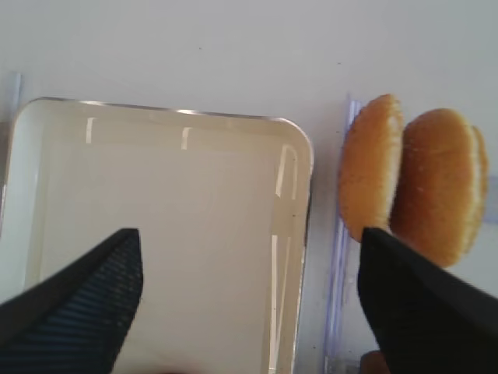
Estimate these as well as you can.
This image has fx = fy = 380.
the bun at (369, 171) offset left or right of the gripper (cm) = right by 6.2
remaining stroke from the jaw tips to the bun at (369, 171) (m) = 0.079
